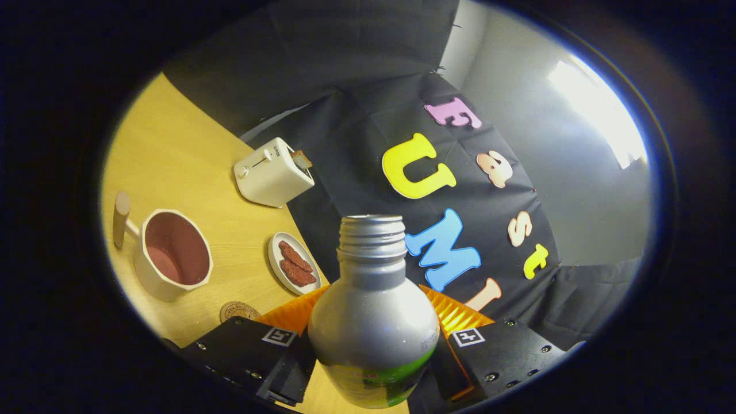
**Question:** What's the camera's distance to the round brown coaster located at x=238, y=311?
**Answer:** 19.4 cm

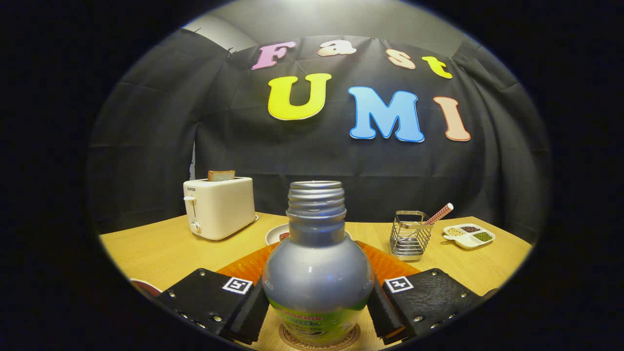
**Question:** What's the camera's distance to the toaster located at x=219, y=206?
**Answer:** 33.9 cm

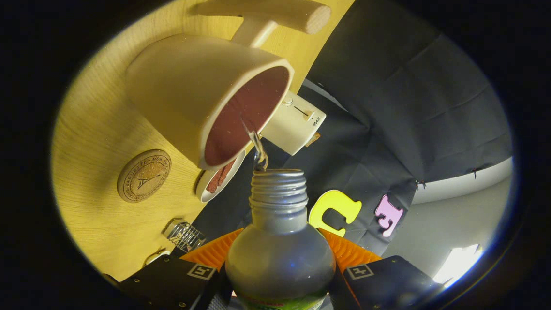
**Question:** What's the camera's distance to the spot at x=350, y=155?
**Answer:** 88.0 cm

